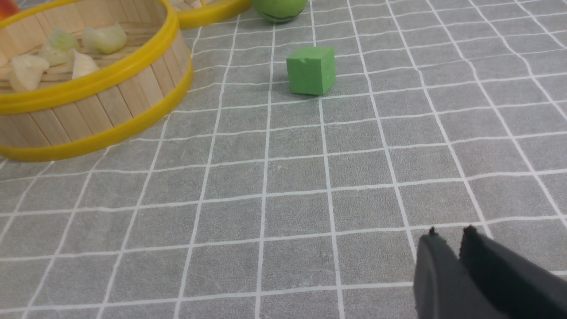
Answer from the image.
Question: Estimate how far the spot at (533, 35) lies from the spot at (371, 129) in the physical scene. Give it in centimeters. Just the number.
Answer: 22.0

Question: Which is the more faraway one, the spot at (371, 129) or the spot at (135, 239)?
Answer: spot at (371, 129)

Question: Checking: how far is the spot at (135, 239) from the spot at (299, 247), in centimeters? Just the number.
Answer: 11.9

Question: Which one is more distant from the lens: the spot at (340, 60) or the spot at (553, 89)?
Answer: spot at (340, 60)

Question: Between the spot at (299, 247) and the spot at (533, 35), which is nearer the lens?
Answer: spot at (299, 247)

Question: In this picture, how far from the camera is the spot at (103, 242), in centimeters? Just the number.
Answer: 29.0

